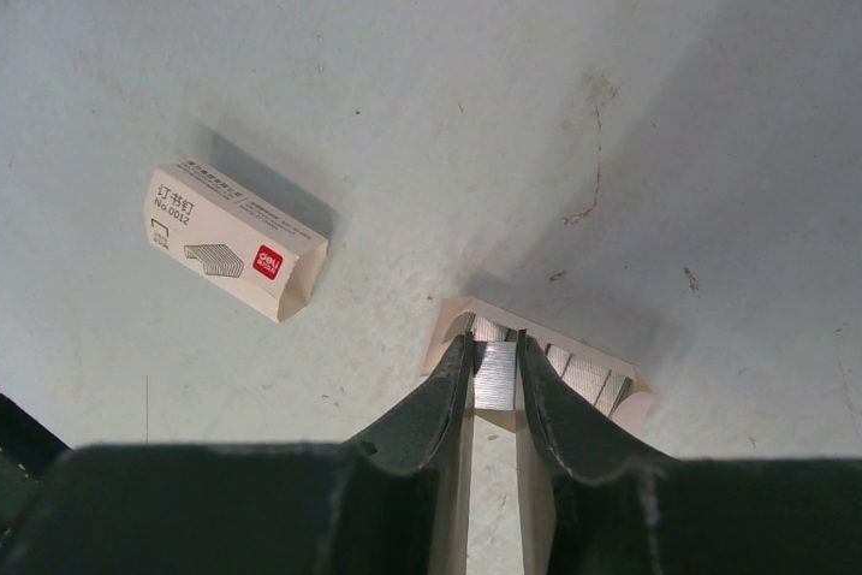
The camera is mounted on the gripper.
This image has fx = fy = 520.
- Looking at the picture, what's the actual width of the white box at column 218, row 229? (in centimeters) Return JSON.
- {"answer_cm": 3.1}
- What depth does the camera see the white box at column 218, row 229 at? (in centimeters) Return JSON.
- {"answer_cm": 15.8}
